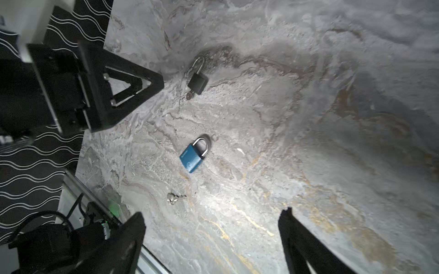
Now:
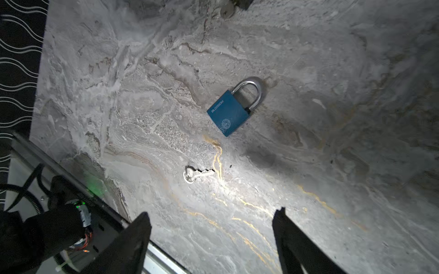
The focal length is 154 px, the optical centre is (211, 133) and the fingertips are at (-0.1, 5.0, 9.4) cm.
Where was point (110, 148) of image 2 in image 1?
[125, 181]
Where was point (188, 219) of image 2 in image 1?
[171, 232]
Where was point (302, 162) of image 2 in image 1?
[234, 189]
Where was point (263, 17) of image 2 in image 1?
[209, 99]
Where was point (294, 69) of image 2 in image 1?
[227, 130]
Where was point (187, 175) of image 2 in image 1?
[170, 199]
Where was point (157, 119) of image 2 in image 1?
[153, 161]
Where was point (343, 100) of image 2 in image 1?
[252, 149]
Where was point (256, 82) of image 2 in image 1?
[205, 138]
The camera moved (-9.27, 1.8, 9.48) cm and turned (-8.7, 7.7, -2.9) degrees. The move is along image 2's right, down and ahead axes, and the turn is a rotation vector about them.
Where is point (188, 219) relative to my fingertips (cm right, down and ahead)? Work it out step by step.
Match in image 1: (171, 232)
Lens distortion: small
Without the rotation = (171, 232) rotated by (8.7, -7.7, 2.9) degrees = (148, 203)
Disparity in x = 148 − 188 = -40 px
Pixels from centre = 148 − 211 = -63 px
Depth = (focal length × move right − pixels from centre × move ahead) ÷ disparity = (154 × (-9.27) − (-63) × 9.48) ÷ (-40) = (-1427.58 − (-597.24)) ÷ (-40) = -830.34 ÷ (-40) = 20.8 cm
Right of the camera ≈ -3.2 cm
Down from the camera ≈ 11.0 cm
From the fingertips = (right, down, depth) − fingertips = (-3.2, 11.0, 20.8) − (-0.1, 5.0, 9.4) = (-3.1, 6.0, 11.4) cm
If I closed now, would that point be between the fingertips? no
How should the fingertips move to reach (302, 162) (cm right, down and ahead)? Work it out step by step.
Match in image 1: (234, 189)
Lens distortion: small
Without the rotation = (234, 189) rotated by (8.7, -7.7, 2.9) degrees = (210, 164)
Disparity in x = 210 − 302 = -92 px
Pixels from centre = 210 − 211 = -1 px
Depth = (focal length × move right − pixels from centre × move ahead) ÷ disparity = (154 × (-9.27) − (-1) × 9.48) ÷ (-92) = (-1427.58 − (-9.48)) ÷ (-92) = -1418.1 ÷ (-92) = 15.4 cm
Right of the camera ≈ 9.1 cm
Down from the camera ≈ 2.7 cm
From the fingertips = (right, down, depth) − fingertips = (9.1, 2.7, 15.4) − (-0.1, 5.0, 9.4) = (9.2, -2.3, 6.0) cm
If I closed now, would that point be between the fingertips? no
